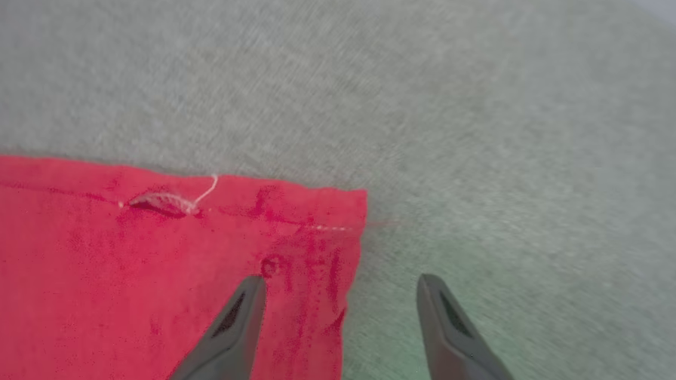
depth of the point at (491, 317)
(Unit: centimetres) A rough figure will do. Write numbers in words. Answer: fourteen centimetres
Give an estimate of the distance between the point at (128, 341) and the point at (586, 164). (Unit: centimetres) A rough figure will do. Write numbers in words. Answer: nineteen centimetres
Based on this photo, what's the distance between the point at (338, 56) and the point at (168, 125) (centimetres)? A rough figure will do. Write numbers in words. Answer: eight centimetres
